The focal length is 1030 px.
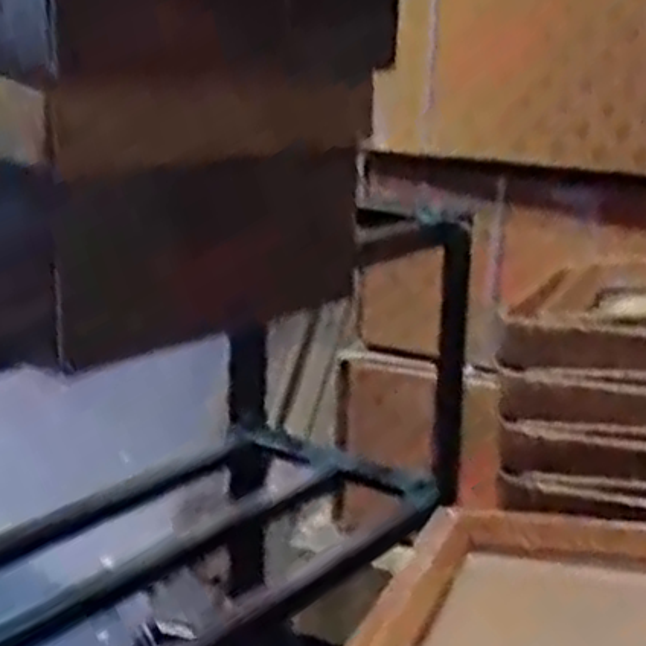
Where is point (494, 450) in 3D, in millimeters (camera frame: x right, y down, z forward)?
(123, 91, 732)

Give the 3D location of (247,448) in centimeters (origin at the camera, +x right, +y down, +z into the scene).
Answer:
(-7.2, 12.0, 97.9)

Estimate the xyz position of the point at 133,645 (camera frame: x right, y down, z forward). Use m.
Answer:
(-0.185, 0.314, 0.994)

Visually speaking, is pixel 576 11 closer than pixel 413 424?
Yes

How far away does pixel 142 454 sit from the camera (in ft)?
3.472

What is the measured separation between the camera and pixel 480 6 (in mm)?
924

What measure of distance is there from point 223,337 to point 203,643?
0.944ft

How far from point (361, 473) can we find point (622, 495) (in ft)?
0.807

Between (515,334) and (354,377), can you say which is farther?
(354,377)

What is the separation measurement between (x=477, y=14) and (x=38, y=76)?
629 mm

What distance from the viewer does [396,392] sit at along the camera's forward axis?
1.130 meters

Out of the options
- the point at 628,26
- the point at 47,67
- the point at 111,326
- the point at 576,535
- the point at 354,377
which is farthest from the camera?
the point at 354,377

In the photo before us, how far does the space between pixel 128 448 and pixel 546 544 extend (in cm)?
52.8

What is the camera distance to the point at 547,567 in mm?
627

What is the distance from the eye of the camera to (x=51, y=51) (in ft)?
1.203

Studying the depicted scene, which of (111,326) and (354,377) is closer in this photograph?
(111,326)

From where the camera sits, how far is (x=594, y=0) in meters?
0.851

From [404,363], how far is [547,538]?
1.473ft

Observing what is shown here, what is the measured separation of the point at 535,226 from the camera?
3.437ft

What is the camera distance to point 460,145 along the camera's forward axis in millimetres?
997

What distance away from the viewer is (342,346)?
3.803 ft

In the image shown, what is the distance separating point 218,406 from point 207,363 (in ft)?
0.140

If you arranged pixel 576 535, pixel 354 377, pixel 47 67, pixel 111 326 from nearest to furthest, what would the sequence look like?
pixel 47 67 → pixel 576 535 → pixel 111 326 → pixel 354 377
